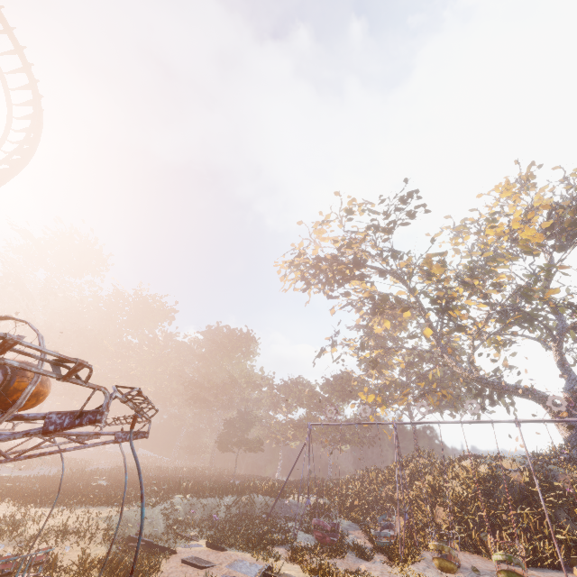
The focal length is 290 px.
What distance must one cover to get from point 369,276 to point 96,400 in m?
80.8

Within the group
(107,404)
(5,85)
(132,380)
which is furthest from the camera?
(132,380)

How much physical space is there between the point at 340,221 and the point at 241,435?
115 feet

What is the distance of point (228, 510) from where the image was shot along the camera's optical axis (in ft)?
70.5

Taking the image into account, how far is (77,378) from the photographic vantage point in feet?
7.56

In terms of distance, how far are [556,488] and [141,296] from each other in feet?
220

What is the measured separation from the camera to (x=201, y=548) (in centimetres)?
1366

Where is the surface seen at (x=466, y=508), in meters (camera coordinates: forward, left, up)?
(18.27, -11.27, -13.96)

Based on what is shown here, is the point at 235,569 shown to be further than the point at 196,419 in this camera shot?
No

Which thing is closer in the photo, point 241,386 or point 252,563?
point 252,563

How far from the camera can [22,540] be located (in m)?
10.8

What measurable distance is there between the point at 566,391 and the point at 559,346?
4358 millimetres

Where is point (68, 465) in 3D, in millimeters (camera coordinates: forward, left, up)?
(41344, 31460, -25388)

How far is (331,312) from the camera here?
109ft

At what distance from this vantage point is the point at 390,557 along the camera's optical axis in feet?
46.0

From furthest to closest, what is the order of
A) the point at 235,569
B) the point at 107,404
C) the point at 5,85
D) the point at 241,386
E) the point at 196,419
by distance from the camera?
the point at 196,419 > the point at 241,386 > the point at 5,85 > the point at 235,569 > the point at 107,404

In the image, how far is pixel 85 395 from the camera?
54.4 meters

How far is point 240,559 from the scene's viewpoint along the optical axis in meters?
12.2

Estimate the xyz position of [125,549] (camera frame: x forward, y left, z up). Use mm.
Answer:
(12219, 6892, -11054)

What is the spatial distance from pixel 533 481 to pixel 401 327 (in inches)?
1354

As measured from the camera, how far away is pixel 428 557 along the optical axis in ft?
48.6

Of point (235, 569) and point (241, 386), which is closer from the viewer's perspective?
point (235, 569)

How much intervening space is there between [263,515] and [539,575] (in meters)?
15.4
